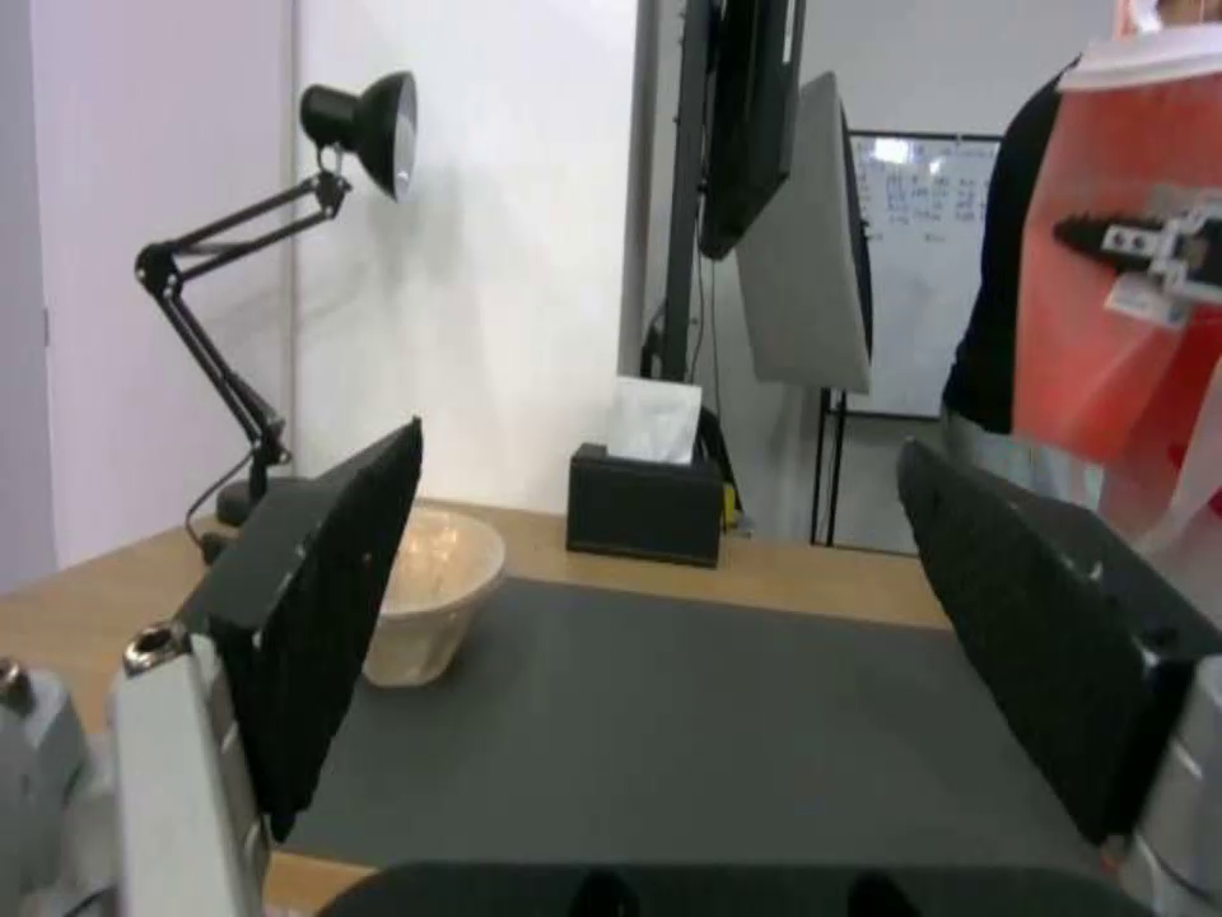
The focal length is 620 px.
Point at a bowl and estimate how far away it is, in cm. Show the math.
Pixel: (447, 568)
Edge pixels: (410, 685), (466, 516)
Apparent size = √((466 - 410)² + (685 - 516)²) = 178 px
Physical size ≈ 16.3 cm
Distance from the camera = focal length × physical size / apparent size = 620 × 16.3 / 178 = 56.8 cm
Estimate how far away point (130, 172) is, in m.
0.964
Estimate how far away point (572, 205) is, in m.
0.942
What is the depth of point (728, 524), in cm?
116.4
